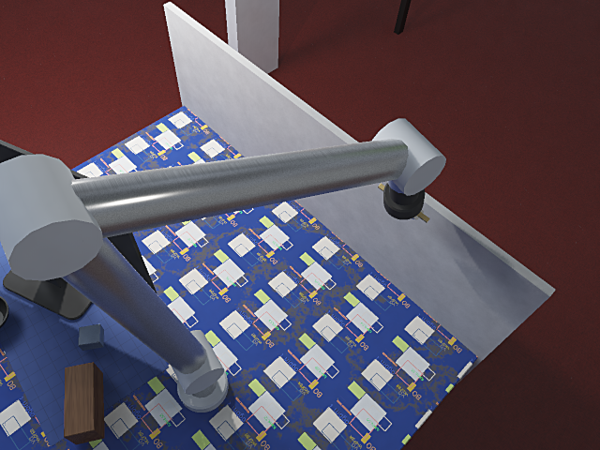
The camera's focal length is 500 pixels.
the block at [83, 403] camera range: 38.2 inches
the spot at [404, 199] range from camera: 33.4 inches
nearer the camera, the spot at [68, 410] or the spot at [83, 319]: the spot at [68, 410]
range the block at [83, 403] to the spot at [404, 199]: 28.3 inches
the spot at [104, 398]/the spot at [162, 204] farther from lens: the spot at [104, 398]
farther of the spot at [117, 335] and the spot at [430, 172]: the spot at [117, 335]
